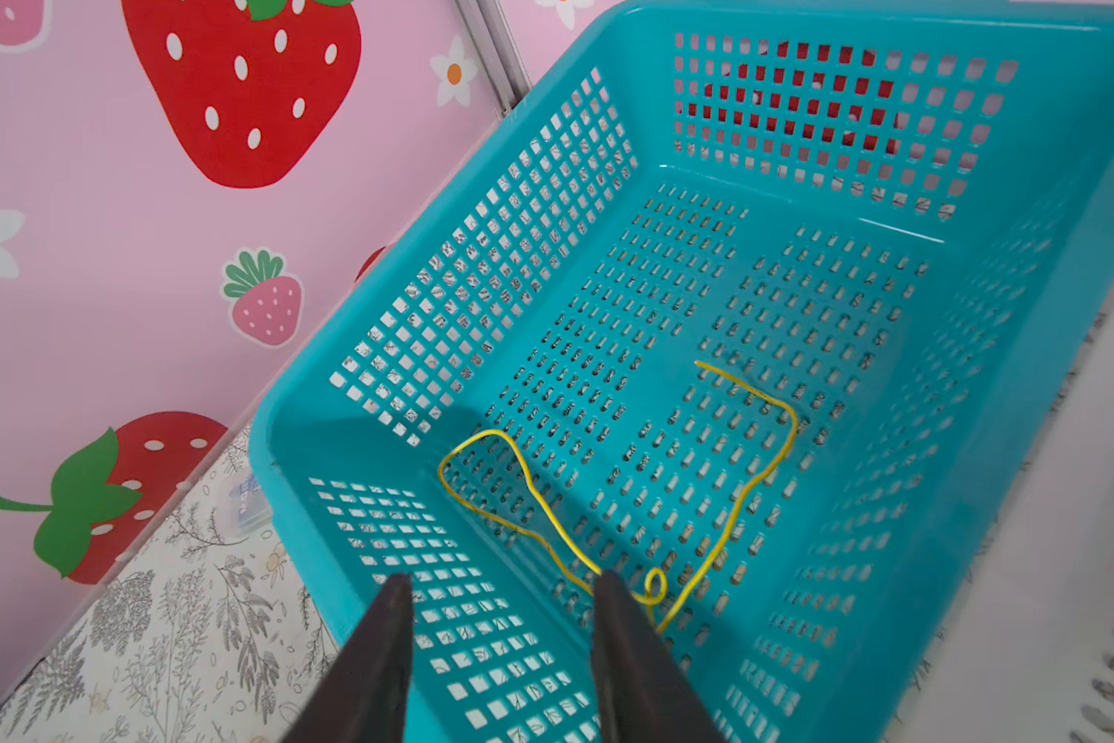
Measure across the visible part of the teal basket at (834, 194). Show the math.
True span ≈ 25.8 cm
Edge pixels: (426, 210), (1001, 502)
Span in pixels = √((1001 - 426)² + (502 - 210)²) = 645 px
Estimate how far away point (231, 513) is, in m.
0.378
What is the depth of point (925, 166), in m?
0.255
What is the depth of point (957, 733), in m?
0.178
